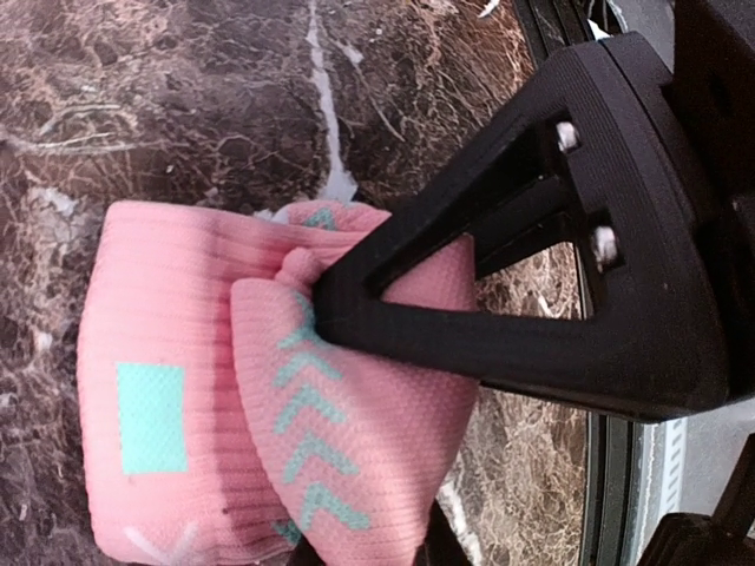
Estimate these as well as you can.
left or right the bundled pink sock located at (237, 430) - Left
